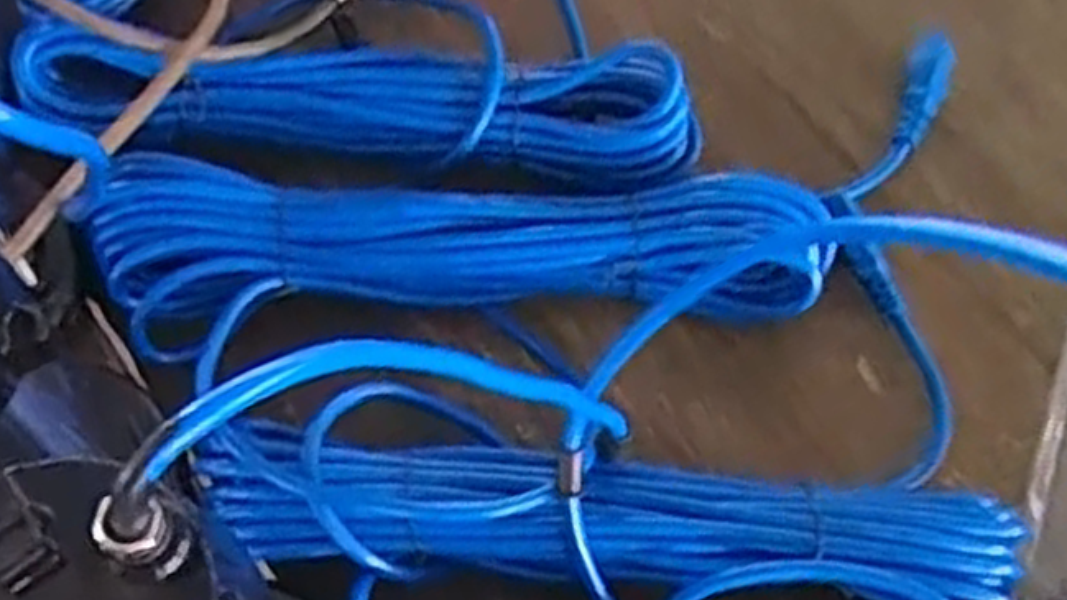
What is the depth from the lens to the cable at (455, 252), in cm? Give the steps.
Opposite edges: (94, 257), (831, 262)
True size across the view ~ 34.2 cm
Size in pixels = sqrt((831 - 94)**2 + (262 - 257)**2) = 737 px
Focal length ~ 1240 px
Depth = focal length * true size / size in pixels = 1240 * 34.2 / 737 = 57.5 cm
